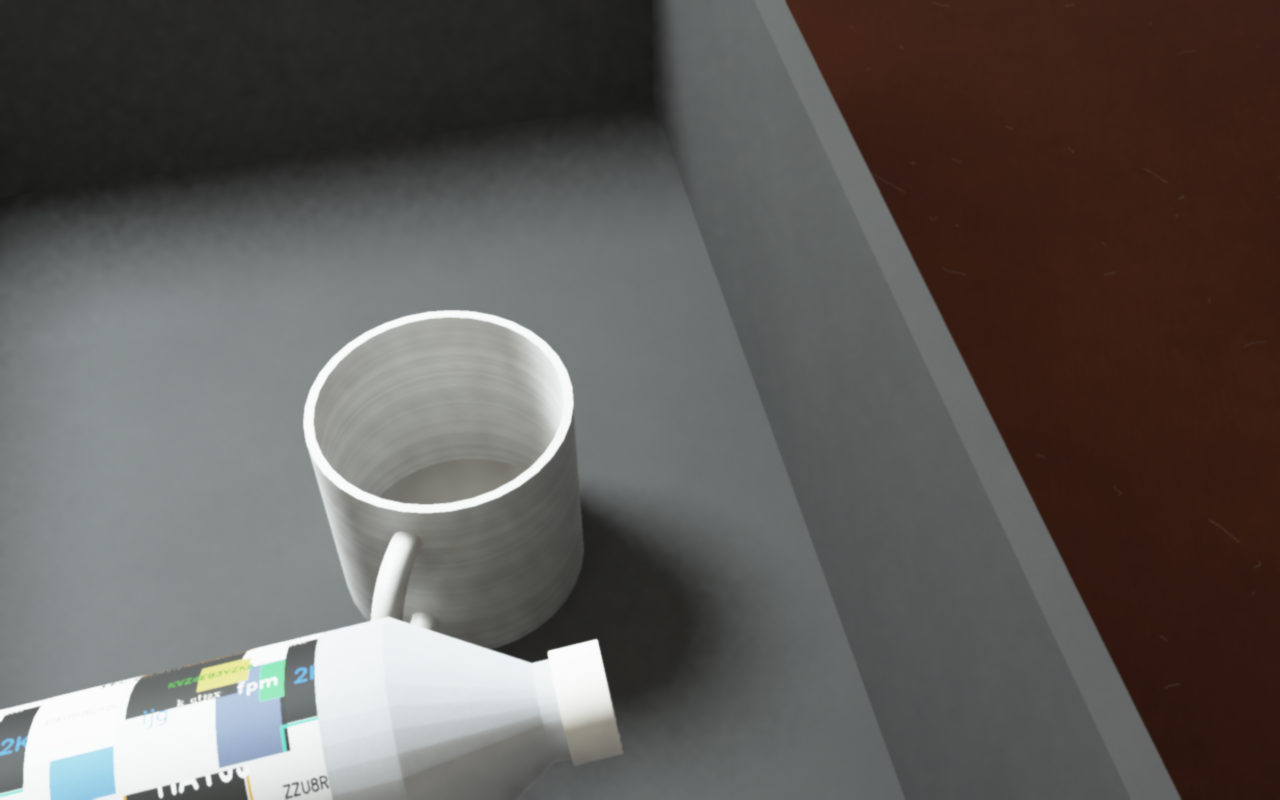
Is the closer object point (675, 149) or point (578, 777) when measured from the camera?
point (578, 777)

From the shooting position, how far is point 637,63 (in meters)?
0.727

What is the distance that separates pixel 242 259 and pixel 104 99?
0.098 m

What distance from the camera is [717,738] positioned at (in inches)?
20.04

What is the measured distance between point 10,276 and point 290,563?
0.221 meters

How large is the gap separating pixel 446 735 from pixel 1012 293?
15.29 inches

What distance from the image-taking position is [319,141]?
2.364ft

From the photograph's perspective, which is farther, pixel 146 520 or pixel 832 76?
pixel 832 76

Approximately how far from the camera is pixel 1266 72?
760 mm

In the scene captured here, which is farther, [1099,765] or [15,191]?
[15,191]

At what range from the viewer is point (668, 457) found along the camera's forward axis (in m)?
0.592

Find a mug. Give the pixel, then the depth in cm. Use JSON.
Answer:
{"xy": [447, 445], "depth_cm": 58.1}

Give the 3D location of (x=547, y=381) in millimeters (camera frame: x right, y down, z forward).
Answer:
(-33, -7, 527)

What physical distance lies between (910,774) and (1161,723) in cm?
9.9

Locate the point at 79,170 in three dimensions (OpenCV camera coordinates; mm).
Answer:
(-267, -109, 704)

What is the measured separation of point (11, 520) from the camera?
1.891ft

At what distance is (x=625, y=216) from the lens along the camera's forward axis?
2.261ft

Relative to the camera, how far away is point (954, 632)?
41.1cm
